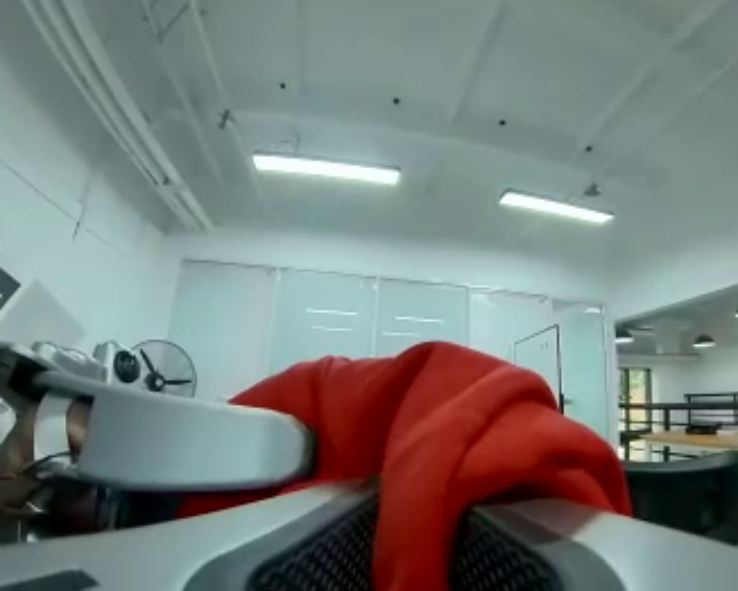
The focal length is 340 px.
Okay, pixel column 333, row 213 versus pixel column 229, row 136: which one's closer to the camera?

Pixel column 229, row 136.

Is pixel column 327, row 329 further away from the camera than pixel column 478, row 105?

Yes.

Quick sanity check: pixel column 349, row 261 more than 800 centimetres out from the camera?

No.

I'm wondering how far pixel column 306, row 261 is from pixel column 349, row 261. Give it in centimetres.

50 centimetres.

How far is it from pixel column 229, row 136 over to pixel column 478, row 105 (centimetres)?

265 centimetres.

How far from the camera would you say pixel column 306, row 261 is (centimetres)?

399 centimetres.

